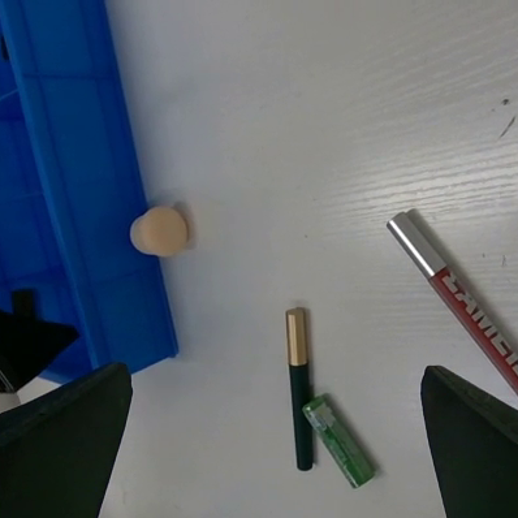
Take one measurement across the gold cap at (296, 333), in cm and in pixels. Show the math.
Real size ≈ 4.1 cm
Edge pixels: (295, 309), (298, 365)
Apparent size = √((298 - 295)² + (365 - 309)²) = 56 px
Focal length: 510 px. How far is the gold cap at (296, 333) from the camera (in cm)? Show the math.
Distance = focal length × real size / apparent size = 510 × 4.1 / 56 = 37.3 cm
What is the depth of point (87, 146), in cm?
40.9
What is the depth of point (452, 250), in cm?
27.9
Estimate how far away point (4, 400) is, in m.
0.825
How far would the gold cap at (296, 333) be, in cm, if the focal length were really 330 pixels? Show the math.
Distance = focal length × real size / apparent size = 330 × 4.1 / 56 = 24.2 cm
